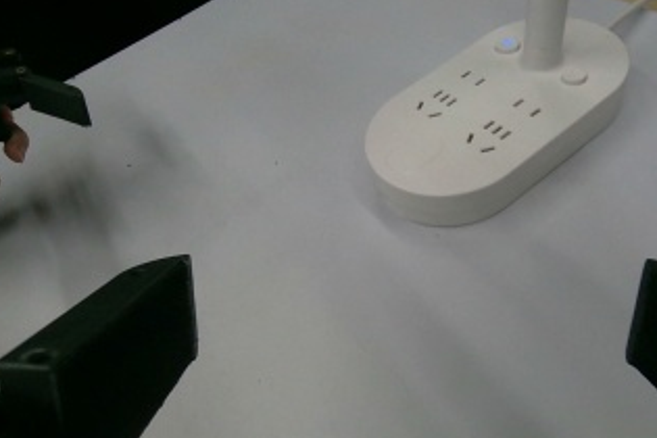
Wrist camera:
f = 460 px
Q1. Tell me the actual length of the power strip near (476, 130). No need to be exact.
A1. 18cm

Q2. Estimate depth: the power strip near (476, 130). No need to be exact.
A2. 26cm

